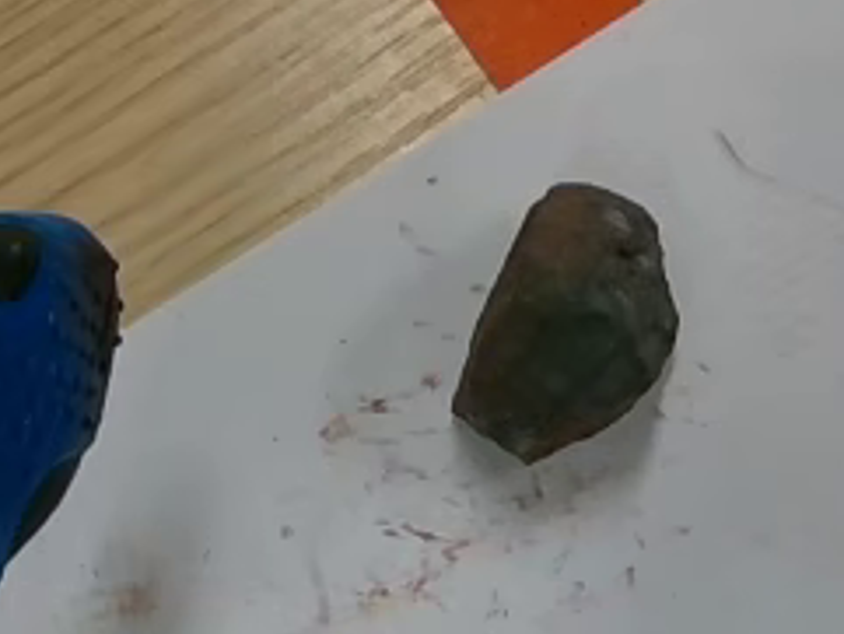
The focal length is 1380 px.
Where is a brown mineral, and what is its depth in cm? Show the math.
Position in the image: (579, 317)
Edge pixels: (516, 452), (638, 208)
Span in the image = √((638 − 516)² + (452 − 208)²) = 273 px
Physical span ≈ 2.7 cm
Depth = focal length × physical span / span in the image = 1380 × 2.7 / 273 = 13.6 cm
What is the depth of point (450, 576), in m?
0.142
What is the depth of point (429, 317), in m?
0.149
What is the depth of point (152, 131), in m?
0.155
